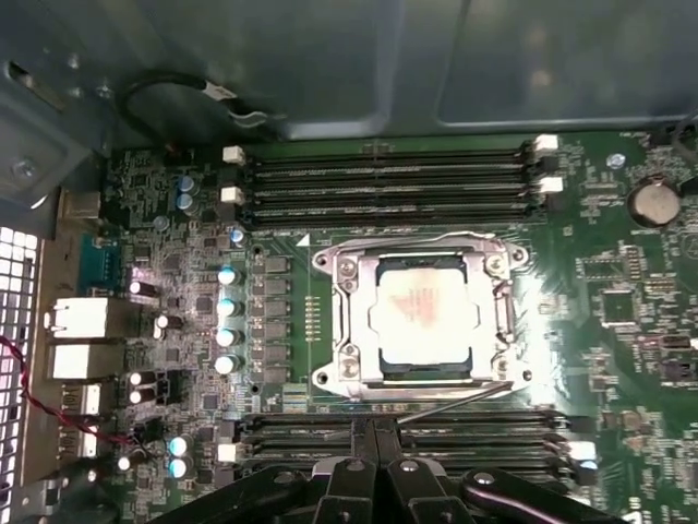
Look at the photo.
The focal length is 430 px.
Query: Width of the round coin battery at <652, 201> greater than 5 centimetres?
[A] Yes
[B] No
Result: B
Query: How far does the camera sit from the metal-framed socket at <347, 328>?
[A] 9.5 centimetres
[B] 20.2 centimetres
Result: B
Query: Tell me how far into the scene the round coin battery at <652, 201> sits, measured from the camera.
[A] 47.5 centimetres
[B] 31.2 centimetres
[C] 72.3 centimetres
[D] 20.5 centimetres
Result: D
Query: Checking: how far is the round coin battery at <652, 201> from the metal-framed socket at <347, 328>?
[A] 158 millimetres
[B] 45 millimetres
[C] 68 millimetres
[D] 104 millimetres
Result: A
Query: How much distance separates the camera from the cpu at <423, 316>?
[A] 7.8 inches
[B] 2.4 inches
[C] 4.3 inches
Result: A
